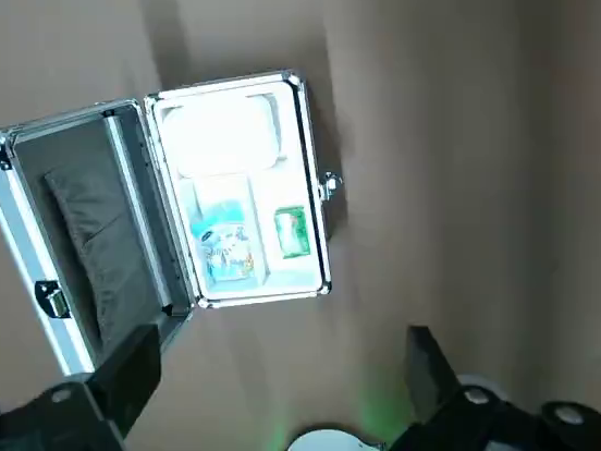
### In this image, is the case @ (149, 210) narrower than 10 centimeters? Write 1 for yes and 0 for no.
0

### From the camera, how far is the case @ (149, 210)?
46.1 centimeters.

